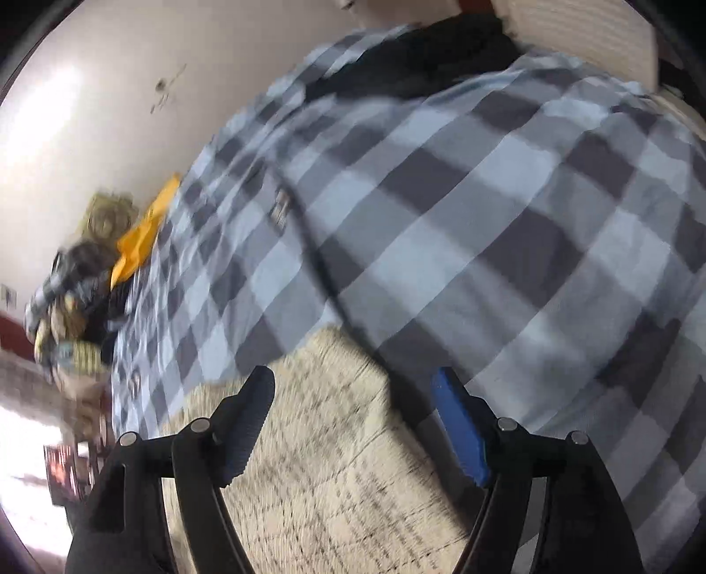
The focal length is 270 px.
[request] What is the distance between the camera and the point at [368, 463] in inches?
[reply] ~7.3 inches
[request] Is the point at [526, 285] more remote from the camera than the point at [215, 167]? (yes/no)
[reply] No
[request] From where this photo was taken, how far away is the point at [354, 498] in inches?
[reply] ~7.1 inches
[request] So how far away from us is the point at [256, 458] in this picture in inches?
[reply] ~9.5 inches
